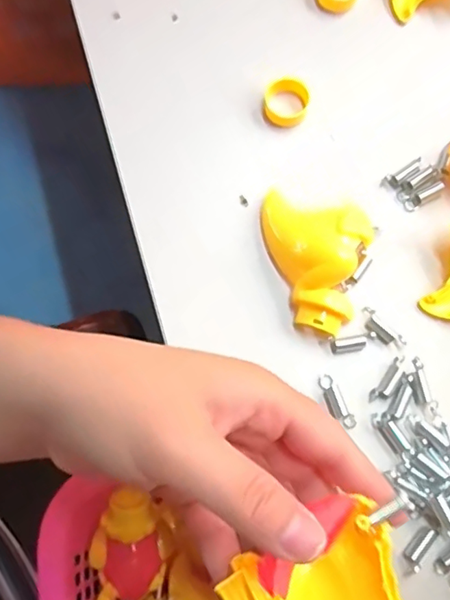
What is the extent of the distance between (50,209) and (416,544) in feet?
4.161

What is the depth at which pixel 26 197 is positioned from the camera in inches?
52.74

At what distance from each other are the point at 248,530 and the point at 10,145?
1.260 m

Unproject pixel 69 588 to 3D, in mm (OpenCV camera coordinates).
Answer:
(-91, 170, 335)

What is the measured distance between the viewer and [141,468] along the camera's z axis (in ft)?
0.603

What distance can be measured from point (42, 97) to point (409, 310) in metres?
1.112

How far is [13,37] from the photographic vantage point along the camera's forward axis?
0.918m

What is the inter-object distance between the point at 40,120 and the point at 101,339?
113.6cm

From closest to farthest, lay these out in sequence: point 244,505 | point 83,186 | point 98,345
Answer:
point 244,505 < point 98,345 < point 83,186

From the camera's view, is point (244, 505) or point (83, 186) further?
point (83, 186)

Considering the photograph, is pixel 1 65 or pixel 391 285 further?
pixel 1 65

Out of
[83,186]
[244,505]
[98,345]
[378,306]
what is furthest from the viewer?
[83,186]

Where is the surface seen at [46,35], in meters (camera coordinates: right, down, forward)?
(-0.306, -0.456, 0.912)

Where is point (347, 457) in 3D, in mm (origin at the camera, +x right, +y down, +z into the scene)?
(50, 64, 223)

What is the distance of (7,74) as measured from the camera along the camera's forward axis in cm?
102.6

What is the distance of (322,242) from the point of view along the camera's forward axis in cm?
26.9

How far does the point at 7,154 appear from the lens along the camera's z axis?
126.8 cm

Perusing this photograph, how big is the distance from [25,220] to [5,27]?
0.558 m

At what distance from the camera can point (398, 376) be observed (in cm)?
27.1

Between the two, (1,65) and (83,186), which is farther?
(83,186)

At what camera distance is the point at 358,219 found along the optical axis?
0.275 m

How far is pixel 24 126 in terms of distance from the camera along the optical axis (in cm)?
122.0

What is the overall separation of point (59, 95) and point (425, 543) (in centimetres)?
116.3
